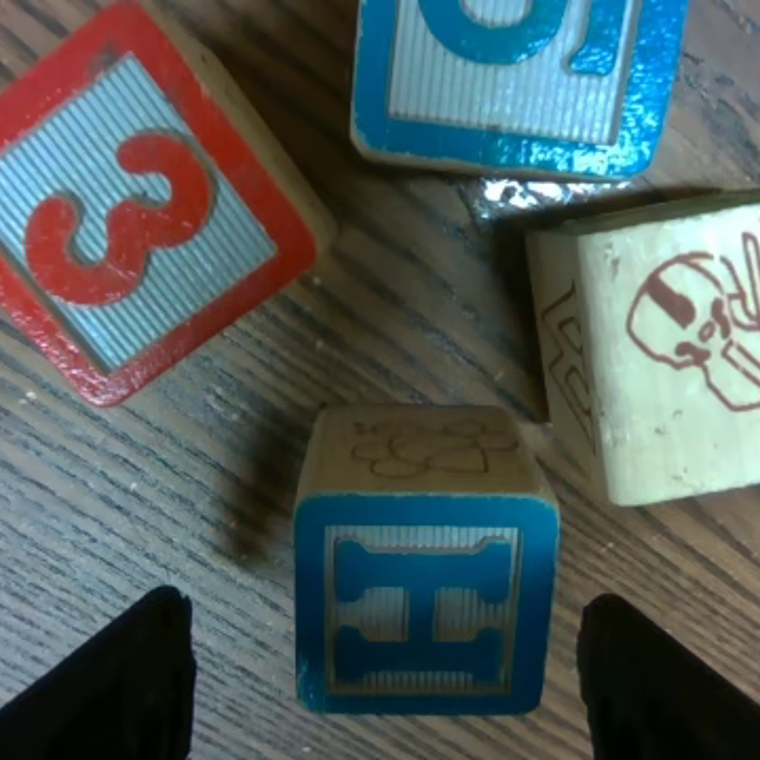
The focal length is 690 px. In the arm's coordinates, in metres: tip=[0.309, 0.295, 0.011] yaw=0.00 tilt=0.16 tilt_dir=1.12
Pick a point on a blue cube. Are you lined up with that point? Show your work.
Blue cube: at (516, 77)
Spot straight below the gripper: (402, 628)
Offset right in the picture ≈ 0.009 m
Offset up in the picture ≈ 0.069 m
Picture right, in the arm's axes = (cos(yaw), sin(yaw)) = (cos(0.00), sin(0.00)) = (1.000, 0.000)
Picture up, in the arm's axes = (-sin(yaw), cos(yaw)) = (0.000, 1.000)
Move = offset right × picture right + offset up × picture up = 0.009 × (1.000, 0.000) + 0.069 × (0.000, 1.000) = (0.009, 0.069) m
New position = tip + move = (0.309, 0.295) + (0.009, 0.069) = (0.318, 0.364) m
Distance to move = √(0.009² + 0.069²) = 0.070 m
Lined up (within 0.02 m)? 0.070 ≥ 0.02, so no
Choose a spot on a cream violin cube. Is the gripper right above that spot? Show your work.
Cream violin cube: at (716, 336)
Spot straight below the gripper: (402, 628)
Offset right in the picture ≈ 0.032 m
Offset up in the picture ≈ 0.044 m
Picture right, in the arm's axes = (cos(yaw), sin(yaw)) = (cos(0.00), sin(0.00)) = (1.000, 0.000)
Picture up, in the arm's axes = (-sin(yaw), cos(yaw)) = (0.000, 1.000)
Move = offset right × picture right + offset up × picture up = 0.032 × (1.000, 0.000) + 0.044 × (0.000, 1.000) = (0.032, 0.044) m
New position = tip + move = (0.309, 0.295) + (0.032, 0.044) = (0.341, 0.339) m
Distance to move = √(0.032² + 0.044²) = 0.054 m
Lined up (within 0.02 m)? 0.054 ≥ 0.02, so no
